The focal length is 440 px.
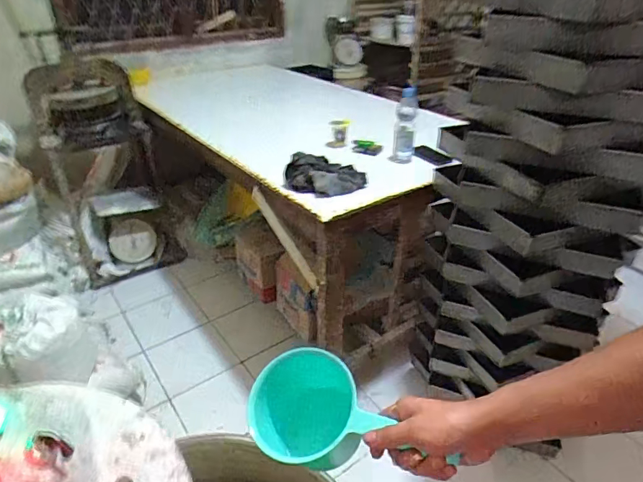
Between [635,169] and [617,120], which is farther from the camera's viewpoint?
[635,169]

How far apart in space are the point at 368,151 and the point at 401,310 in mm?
607

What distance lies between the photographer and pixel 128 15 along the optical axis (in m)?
2.209

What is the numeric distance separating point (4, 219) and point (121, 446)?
1.759 m

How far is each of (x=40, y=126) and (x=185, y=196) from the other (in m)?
0.693

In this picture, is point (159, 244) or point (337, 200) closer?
point (337, 200)

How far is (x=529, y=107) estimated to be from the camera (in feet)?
2.879

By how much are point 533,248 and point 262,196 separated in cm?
73.2

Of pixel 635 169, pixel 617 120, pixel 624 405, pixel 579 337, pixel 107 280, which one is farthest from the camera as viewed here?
pixel 107 280

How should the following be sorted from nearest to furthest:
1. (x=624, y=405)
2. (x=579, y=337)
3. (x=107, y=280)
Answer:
(x=624, y=405) < (x=579, y=337) < (x=107, y=280)

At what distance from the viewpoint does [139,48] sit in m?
2.528

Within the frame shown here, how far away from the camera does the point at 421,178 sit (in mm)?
1326

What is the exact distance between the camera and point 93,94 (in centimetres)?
201.3

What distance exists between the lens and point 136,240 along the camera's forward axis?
2.234m

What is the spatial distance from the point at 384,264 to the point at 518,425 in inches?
41.22

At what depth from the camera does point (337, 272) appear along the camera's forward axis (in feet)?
4.610

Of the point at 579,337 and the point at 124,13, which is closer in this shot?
the point at 579,337

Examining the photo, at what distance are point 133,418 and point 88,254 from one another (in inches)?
72.67

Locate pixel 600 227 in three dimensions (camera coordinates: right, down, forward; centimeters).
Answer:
(65.3, -3.1, 103.8)

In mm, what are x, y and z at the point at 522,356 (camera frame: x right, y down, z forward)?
(546, 314, 1207)

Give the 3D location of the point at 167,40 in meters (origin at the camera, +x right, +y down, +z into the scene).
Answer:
(-0.901, -1.171, 2.591)

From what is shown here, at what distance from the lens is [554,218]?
39.30 inches

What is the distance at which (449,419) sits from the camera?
1.507 feet
